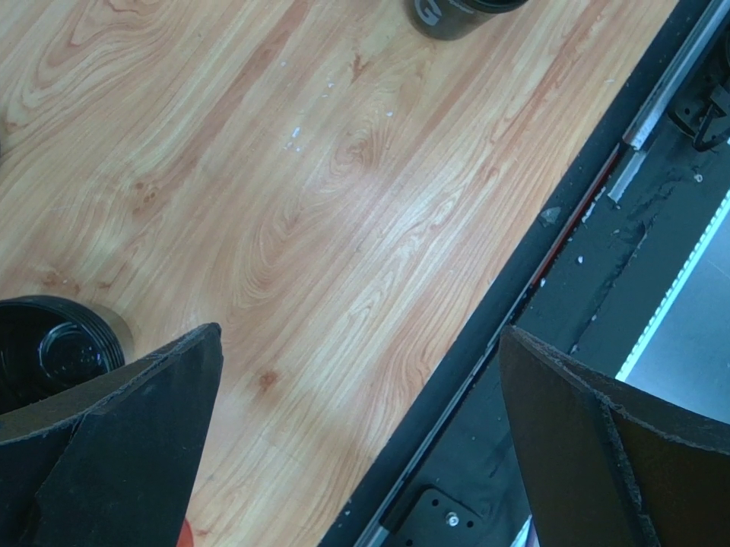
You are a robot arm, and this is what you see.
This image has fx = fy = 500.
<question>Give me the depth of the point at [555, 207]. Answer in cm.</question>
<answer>About 47.0cm</answer>
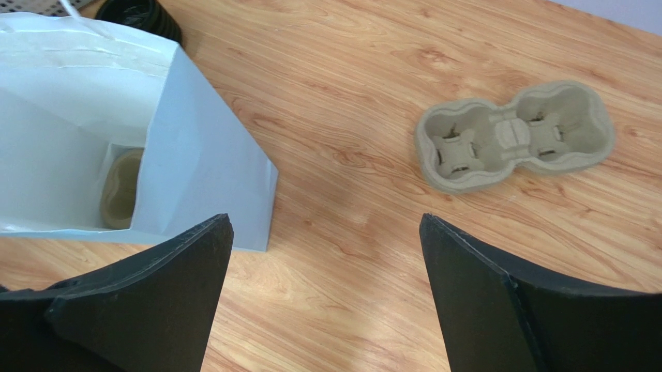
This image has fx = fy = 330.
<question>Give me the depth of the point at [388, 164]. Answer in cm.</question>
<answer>About 44.7cm</answer>
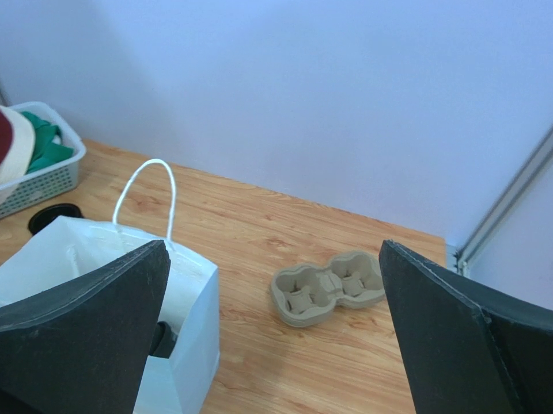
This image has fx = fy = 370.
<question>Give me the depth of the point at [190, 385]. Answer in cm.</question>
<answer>About 43.9cm</answer>
